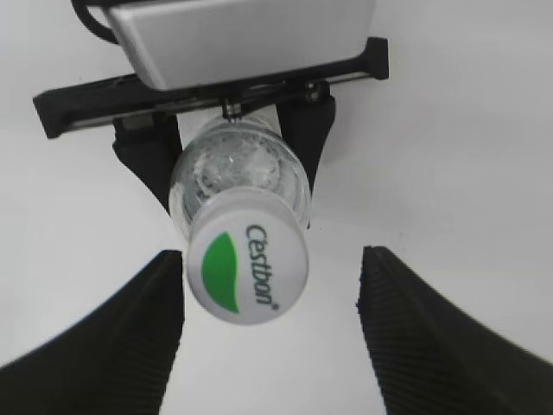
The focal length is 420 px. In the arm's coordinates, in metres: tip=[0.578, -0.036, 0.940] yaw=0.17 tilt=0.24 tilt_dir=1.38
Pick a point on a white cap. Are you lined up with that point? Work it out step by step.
White cap: at (246, 265)
Spot straight below the gripper: (274, 280)
Error right in the picture ~ -0.009 m
Error up in the picture ~ 0.010 m
Picture right, in the arm's axes = (cos(yaw), sin(yaw)) = (cos(0.17), sin(0.17)) = (0.986, 0.169)
Picture up, in the arm's axes = (-sin(yaw), cos(yaw)) = (-0.169, 0.986)
Move = error right * picture right + error up * picture up = -0.009 * (0.986, 0.169) + 0.010 * (-0.169, 0.986) = (-0.011, 0.008) m
New position = tip + move = (0.578, -0.036) + (-0.011, 0.008) = (0.567, -0.028) m
Distance to move = sqrt((-0.011)**2 + 0.008**2) = 0.014 m
Lined up (within 0.02 m)? 0.014 < 0.02, so yes
